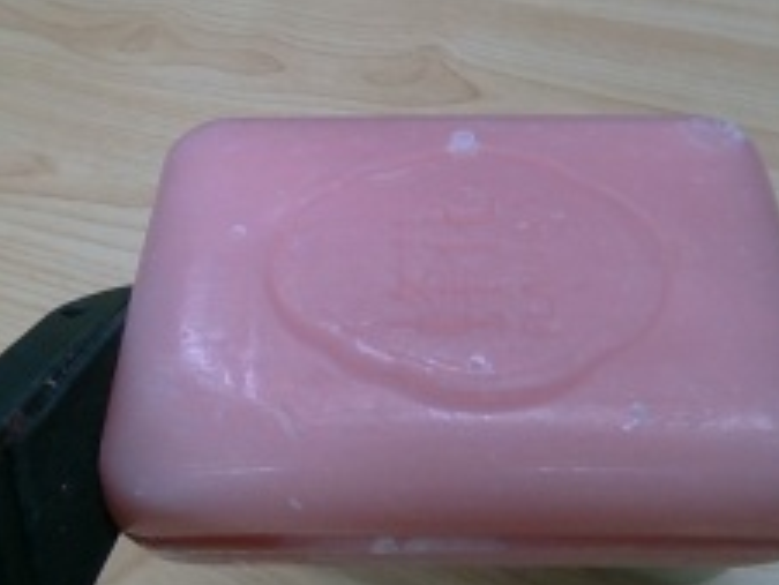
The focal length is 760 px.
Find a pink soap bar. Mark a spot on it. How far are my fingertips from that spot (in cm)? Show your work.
Where the fingertips would meet: at (456, 344), depth ≈ 11.2 cm
Pink soap bar: at (472, 361), depth ≈ 7.6 cm
Forward = object depth - fingertip depth = 7.6 - 11.2 = -3.6 cm
Right of the fingertips ≈ -0.1 cm
Down from the fingertips ≈ 0.0 cm
Straight-line distance = sqrt(forward^2 + right^2 + down^2) = sqrt((-3.6)^2 + (-0.1)^2 + 0.0^2) = 3.6 cm
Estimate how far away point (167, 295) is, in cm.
8.3
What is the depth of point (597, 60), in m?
0.238
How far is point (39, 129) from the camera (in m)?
0.256
